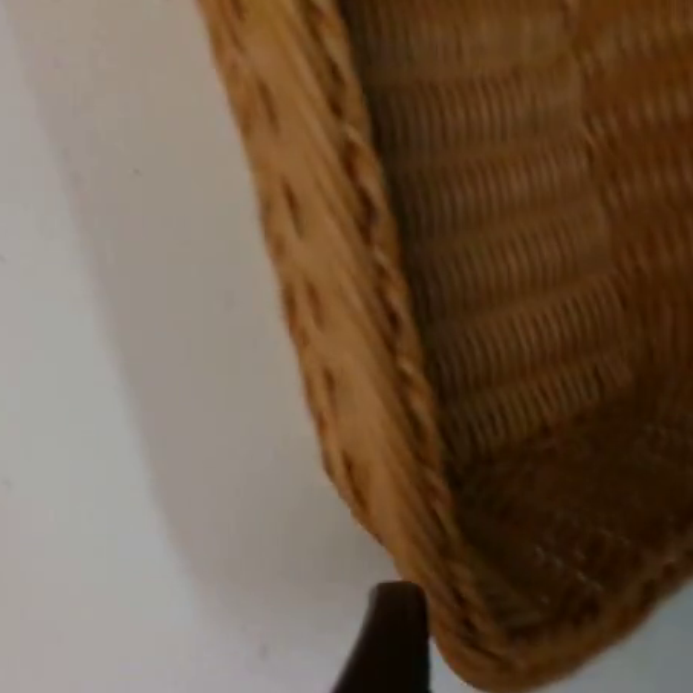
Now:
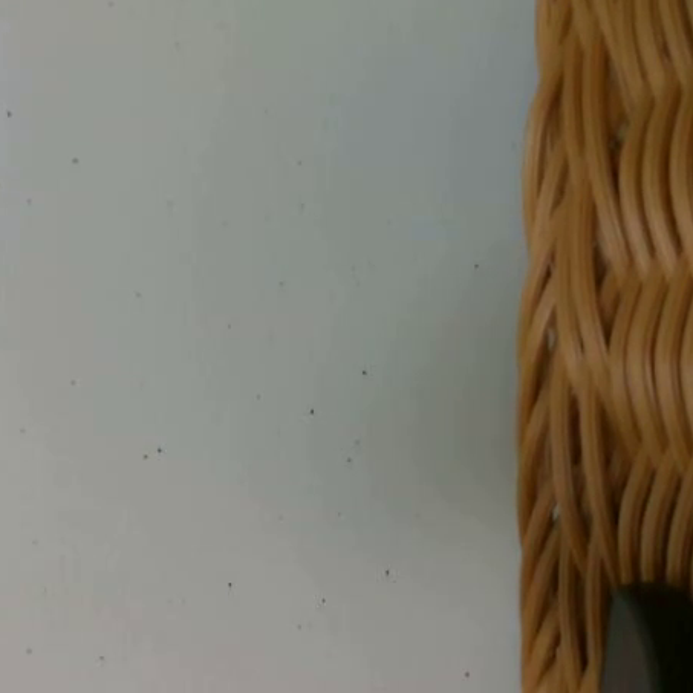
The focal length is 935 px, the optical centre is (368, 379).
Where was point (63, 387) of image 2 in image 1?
out of view
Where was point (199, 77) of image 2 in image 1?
out of view
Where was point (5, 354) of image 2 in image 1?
out of view
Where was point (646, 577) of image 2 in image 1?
moved
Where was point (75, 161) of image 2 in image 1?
out of view
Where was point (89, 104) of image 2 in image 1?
out of view
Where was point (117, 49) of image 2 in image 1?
out of view
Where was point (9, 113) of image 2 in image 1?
out of view
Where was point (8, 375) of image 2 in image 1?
out of view
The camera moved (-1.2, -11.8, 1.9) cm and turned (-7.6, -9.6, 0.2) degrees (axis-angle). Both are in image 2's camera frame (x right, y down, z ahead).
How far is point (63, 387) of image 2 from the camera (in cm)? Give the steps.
Same point in image 1: out of view, so can't triangulate
Depth ≈ 17.3 cm
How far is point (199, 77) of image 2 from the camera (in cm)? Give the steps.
Same point in image 1: out of view, so can't triangulate
Depth ≈ 18.0 cm
